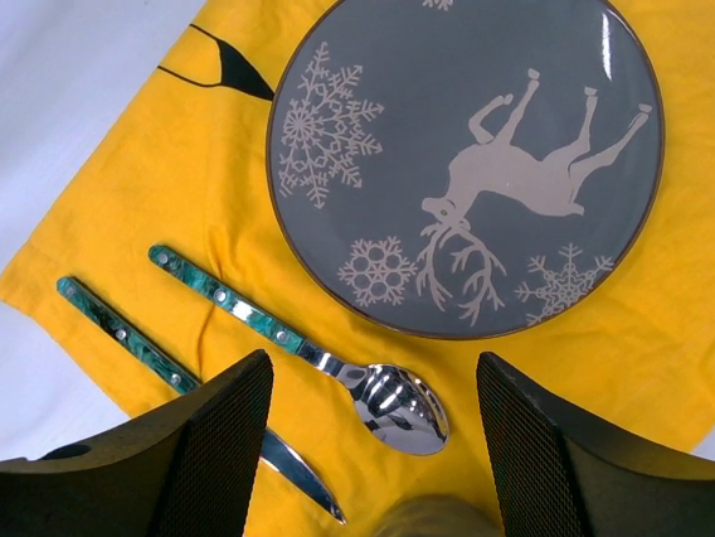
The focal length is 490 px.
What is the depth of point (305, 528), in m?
0.288
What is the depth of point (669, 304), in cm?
25.9
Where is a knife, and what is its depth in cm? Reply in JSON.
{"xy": [280, 456], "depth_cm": 29.2}
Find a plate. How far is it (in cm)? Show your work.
Pixel: (467, 148)
Edges: (268, 168), (660, 168)
Apparent size = 660 - 268 = 392 px
Physical size ≈ 21.0 cm
Distance = focal length · physical size / apparent size = 490 · 21.0 / 392 = 26.2 cm
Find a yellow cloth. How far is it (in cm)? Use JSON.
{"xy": [671, 346], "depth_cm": 25.8}
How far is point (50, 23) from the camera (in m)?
0.330
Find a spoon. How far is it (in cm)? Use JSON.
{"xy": [397, 406], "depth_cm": 26.4}
